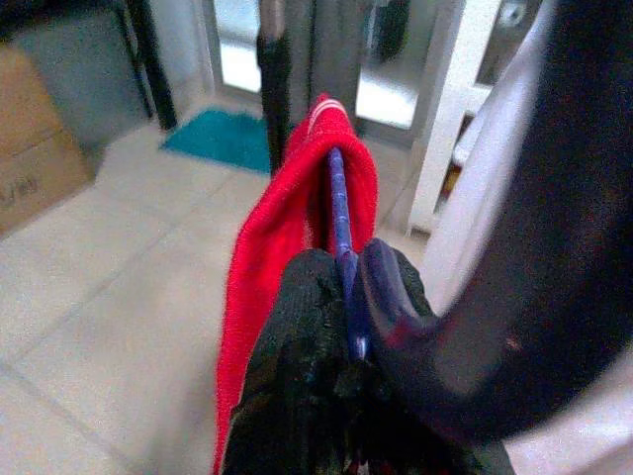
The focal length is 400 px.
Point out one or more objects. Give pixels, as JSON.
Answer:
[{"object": "hanger", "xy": [340, 233]}]

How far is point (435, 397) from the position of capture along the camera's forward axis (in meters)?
0.06

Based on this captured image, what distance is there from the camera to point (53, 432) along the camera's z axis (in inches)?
30.11

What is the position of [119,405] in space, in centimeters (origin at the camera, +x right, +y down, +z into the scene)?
(-40.2, 35.0, 80.6)

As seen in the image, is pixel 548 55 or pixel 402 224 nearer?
pixel 548 55

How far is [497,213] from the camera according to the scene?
0.05 meters

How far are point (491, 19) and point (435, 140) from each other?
0.27 metres

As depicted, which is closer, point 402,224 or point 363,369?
point 363,369

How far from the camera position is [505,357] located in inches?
2.20

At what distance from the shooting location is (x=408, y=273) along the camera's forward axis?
0.254 ft

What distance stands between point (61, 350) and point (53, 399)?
0.11 meters

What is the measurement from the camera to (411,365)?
0.07 m

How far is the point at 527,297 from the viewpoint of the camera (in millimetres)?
43

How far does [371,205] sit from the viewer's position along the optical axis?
14.4cm

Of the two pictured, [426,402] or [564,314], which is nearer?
[564,314]

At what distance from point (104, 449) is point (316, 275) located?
2.894 feet

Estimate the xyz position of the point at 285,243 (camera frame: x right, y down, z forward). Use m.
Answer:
(-0.010, 0.004, 0.131)

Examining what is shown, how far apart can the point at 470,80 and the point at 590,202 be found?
899mm
